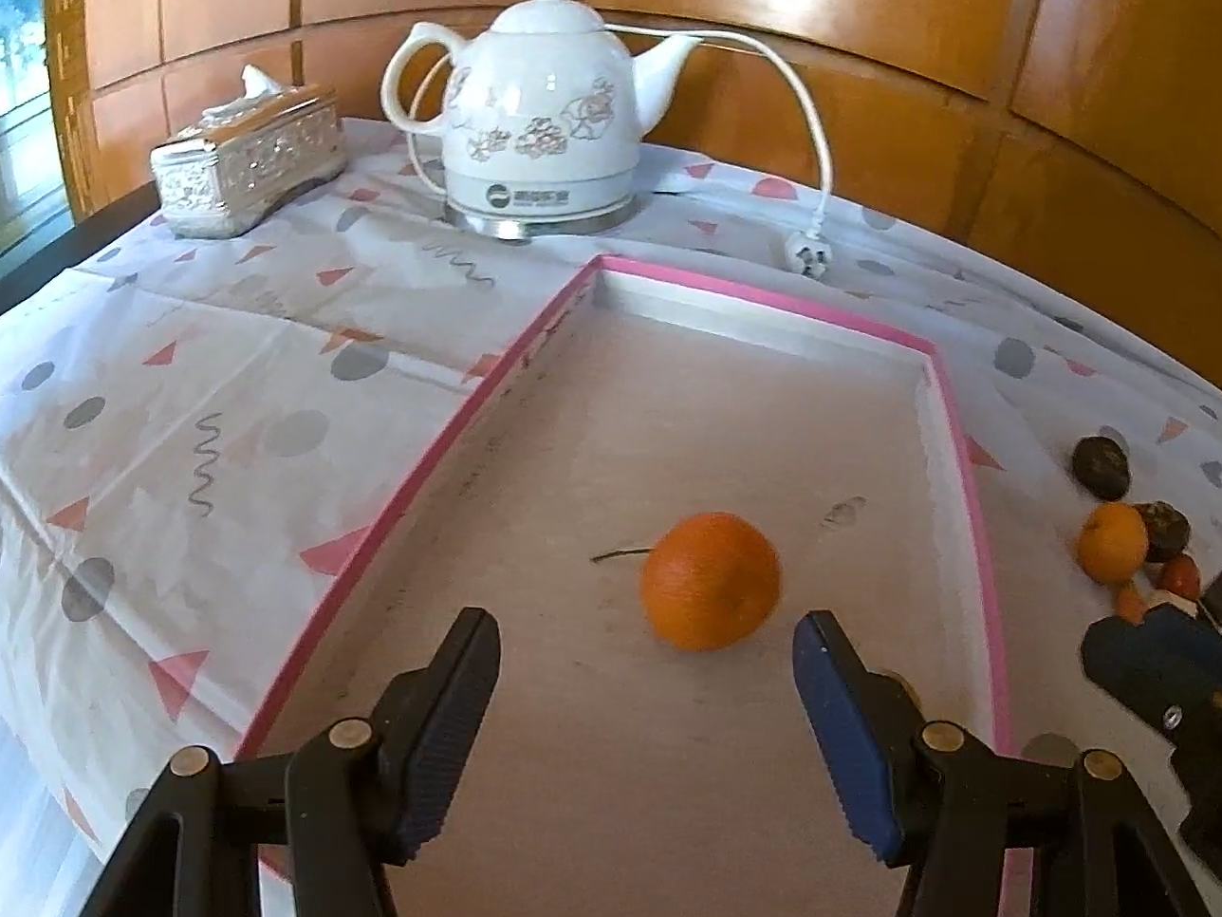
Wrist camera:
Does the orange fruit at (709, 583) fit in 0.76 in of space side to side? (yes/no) no
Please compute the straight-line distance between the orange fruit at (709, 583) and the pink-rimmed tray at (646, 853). 3.0 in
